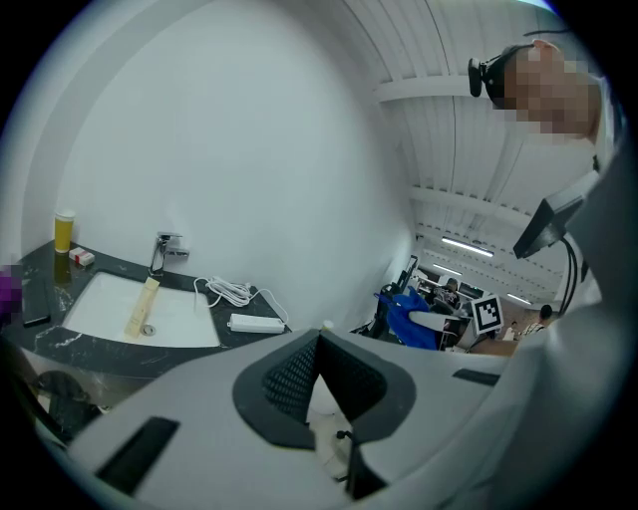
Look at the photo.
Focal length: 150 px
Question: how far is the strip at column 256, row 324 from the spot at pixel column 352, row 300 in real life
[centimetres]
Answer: 233 cm or so.

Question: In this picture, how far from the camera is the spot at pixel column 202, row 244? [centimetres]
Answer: The spot at pixel column 202, row 244 sits about 81 cm away.

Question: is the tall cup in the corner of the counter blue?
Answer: no, the tall cup is yellow with a white top.

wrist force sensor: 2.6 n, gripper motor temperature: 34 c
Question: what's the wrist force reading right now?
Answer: 2.6 n

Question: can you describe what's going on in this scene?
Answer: a dark, marbled counter with a white sink sits against a white wall, with a yellow cup and a coiled white cable on it. a person with a blurred face and something black on their head is at the upper right, under a white ribbed ceiling with strip lights. more people and equipment are visible in the background.

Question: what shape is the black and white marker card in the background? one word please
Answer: square

